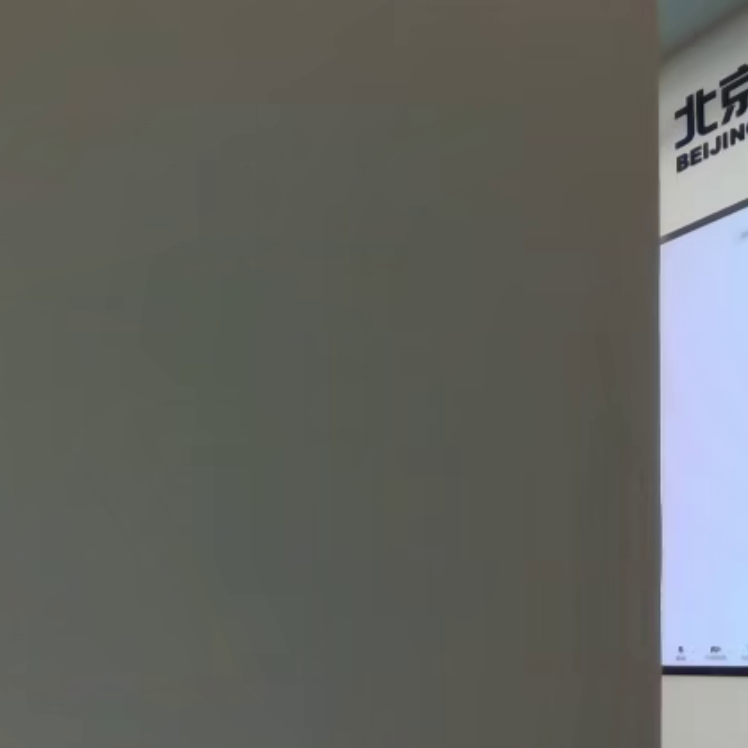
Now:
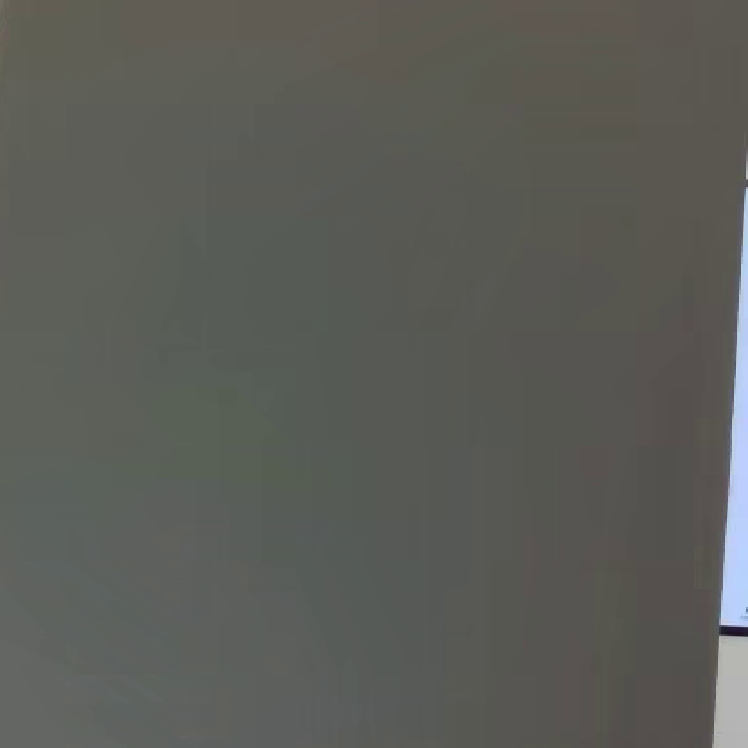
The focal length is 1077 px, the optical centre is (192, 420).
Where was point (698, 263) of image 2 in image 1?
[615, 331]
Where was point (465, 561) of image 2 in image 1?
[403, 637]
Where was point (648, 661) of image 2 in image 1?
[591, 727]
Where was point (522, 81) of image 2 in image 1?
[433, 165]
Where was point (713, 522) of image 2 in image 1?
[646, 584]
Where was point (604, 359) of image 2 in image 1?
[529, 429]
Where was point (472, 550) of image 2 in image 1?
[409, 626]
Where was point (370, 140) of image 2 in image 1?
[288, 227]
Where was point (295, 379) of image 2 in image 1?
[225, 464]
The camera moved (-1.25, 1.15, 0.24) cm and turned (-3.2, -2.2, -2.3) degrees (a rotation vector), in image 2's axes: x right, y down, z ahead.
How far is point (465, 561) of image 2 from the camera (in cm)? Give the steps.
In image 1: (403, 637)
Lens distortion: small
Corrected for the turn = (403, 637) rotated by (3.2, 2.2, 2.3) degrees = (436, 586)
Parallax in x = 436 - 465 = -29 px
Pixels from centre = 436 - 192 = 244 px
Depth = (focal length * move right - pixels from centre * move ahead) / parallax = (1077 * (-1.25) - 244 * 0.24) / (-29) = (-1346.25 - 58.56) / (-29) = -1404.81 / (-29) = 48.4 cm
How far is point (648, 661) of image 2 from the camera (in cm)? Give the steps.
In image 1: (591, 727)
Lens distortion: small
Corrected for the turn = (591, 727) rotated by (3.2, 2.2, 2.3) degrees = (621, 683)
Parallax in x = 621 - 648 = -27 px
Pixels from centre = 621 - 192 = 429 px
Depth = (focal length * move right - pixels from centre * move ahead) / parallax = (1077 * (-1.25) - 429 * 0.24) / (-27) = (-1346.25 - 102.96) / (-27) = -1449.21 / (-27) = 53.7 cm
